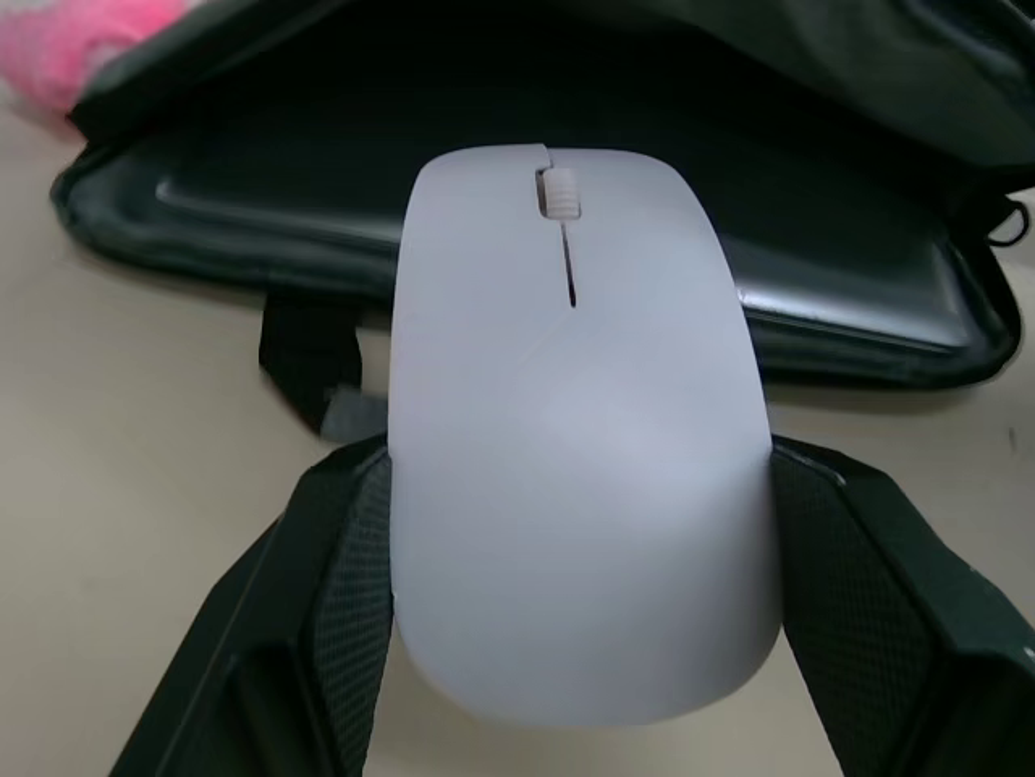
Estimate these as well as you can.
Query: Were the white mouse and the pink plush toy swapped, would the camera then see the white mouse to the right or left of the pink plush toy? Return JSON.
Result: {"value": "left"}
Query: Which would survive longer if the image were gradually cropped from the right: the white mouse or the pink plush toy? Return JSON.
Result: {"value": "the pink plush toy"}
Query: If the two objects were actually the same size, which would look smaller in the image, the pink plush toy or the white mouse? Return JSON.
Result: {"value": "the pink plush toy"}
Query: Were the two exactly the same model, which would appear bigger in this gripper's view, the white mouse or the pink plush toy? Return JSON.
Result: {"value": "the white mouse"}
